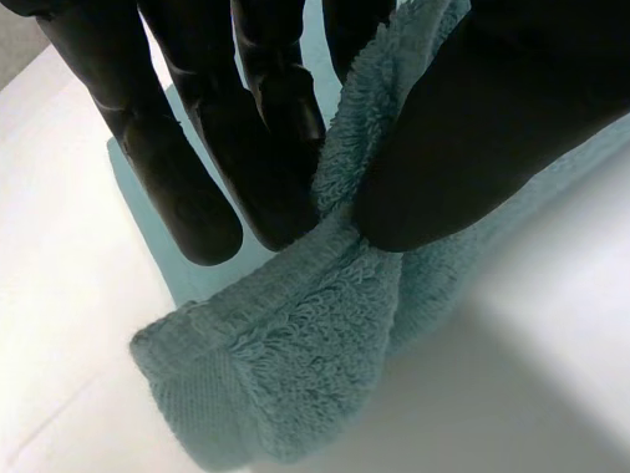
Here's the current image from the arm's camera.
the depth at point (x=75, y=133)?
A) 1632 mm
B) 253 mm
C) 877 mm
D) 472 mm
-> D
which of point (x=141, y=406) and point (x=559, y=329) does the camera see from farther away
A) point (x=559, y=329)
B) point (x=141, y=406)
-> B
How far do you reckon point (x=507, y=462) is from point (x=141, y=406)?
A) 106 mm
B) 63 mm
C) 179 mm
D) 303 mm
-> C
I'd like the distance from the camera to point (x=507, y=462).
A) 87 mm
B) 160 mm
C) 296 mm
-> B
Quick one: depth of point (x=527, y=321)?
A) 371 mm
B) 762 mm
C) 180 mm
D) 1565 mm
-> C
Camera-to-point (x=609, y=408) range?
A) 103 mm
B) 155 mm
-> B
